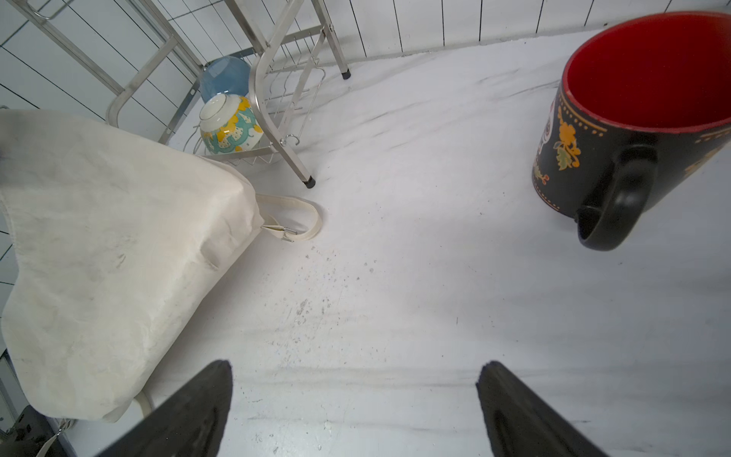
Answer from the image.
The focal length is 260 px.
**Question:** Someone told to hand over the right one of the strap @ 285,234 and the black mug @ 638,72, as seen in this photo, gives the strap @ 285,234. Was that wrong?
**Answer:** Yes.

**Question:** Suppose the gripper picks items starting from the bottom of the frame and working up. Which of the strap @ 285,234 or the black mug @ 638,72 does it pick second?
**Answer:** The black mug.

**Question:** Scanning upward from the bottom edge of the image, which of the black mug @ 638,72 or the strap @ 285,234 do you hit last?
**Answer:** The black mug.

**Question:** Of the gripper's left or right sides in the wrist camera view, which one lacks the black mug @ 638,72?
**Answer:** Left.

